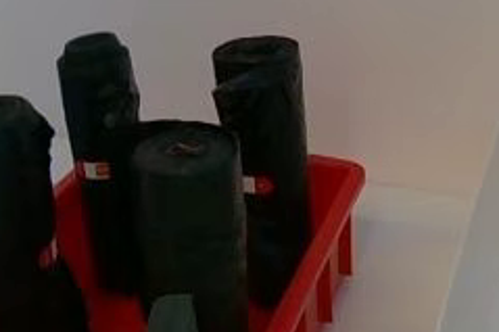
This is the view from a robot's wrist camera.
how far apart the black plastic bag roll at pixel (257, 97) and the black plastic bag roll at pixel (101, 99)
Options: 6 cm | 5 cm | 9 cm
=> 9 cm
